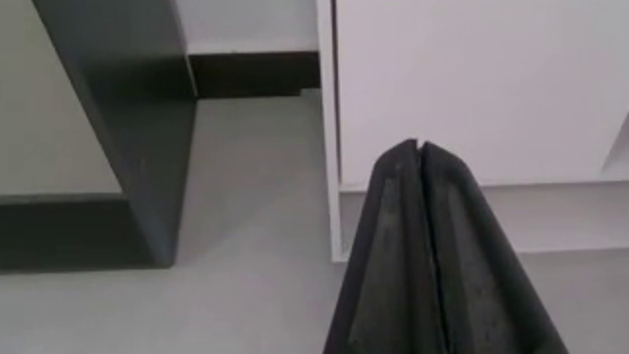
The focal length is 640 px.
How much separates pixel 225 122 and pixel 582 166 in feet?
1.457

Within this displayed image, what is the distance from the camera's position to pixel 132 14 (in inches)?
23.75

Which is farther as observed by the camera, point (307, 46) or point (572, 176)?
point (307, 46)

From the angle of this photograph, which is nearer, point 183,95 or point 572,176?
point 572,176

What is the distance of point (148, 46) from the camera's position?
2.126ft

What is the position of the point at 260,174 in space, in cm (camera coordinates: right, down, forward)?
(-6.2, -0.3, 77.5)

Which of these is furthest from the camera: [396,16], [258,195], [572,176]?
[258,195]

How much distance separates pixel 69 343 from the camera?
0.656 m

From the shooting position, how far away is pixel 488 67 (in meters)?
0.475

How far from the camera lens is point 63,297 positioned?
0.686m

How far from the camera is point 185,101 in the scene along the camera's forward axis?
783 mm

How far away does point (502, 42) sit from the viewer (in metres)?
0.455

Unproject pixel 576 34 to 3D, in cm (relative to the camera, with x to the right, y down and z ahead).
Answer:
(18.9, -10.3, 45.0)

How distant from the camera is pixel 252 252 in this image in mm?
708

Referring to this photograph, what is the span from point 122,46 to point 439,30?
0.283m

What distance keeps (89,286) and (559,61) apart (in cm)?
51.4

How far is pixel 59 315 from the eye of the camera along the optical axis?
674 millimetres

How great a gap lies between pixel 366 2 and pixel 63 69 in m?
0.223

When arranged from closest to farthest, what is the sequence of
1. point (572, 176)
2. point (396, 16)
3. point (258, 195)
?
point (396, 16)
point (572, 176)
point (258, 195)

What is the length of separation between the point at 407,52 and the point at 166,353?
0.383m

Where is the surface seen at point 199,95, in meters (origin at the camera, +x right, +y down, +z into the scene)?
(-0.146, -0.105, 0.848)

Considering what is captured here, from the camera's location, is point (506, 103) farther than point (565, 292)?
No

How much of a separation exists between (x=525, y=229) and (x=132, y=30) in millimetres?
434
